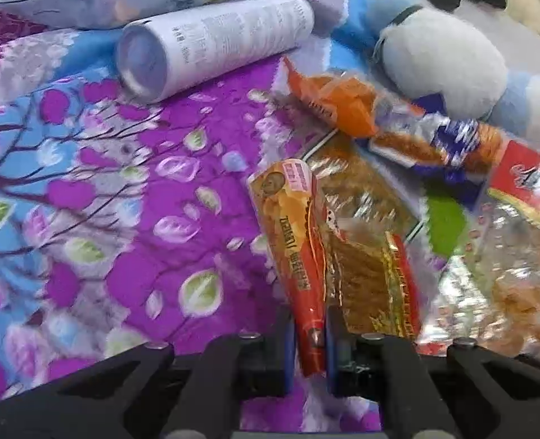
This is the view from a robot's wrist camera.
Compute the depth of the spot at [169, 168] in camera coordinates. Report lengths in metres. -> Roughly 0.231 metres.
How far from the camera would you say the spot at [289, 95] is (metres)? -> Roughly 0.331 metres.
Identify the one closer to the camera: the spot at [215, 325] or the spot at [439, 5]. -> The spot at [215, 325].
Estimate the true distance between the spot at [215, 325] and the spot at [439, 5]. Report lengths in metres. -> Roughly 0.635 metres.
